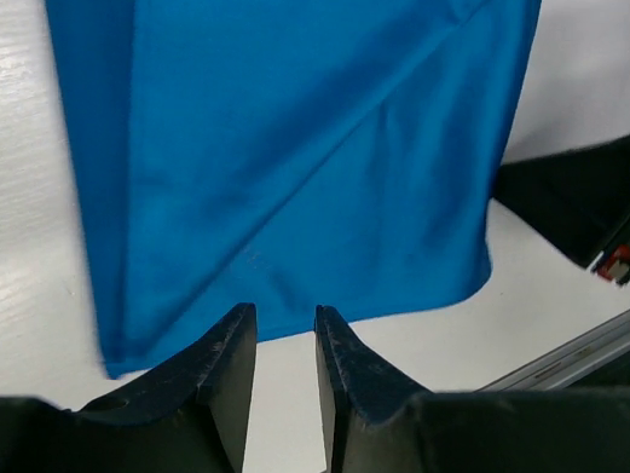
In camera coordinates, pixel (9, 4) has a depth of 17.7 cm.
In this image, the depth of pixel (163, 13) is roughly 19.8 cm.
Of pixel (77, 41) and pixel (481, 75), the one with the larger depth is pixel (481, 75).
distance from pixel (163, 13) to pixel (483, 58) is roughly 16.8 cm
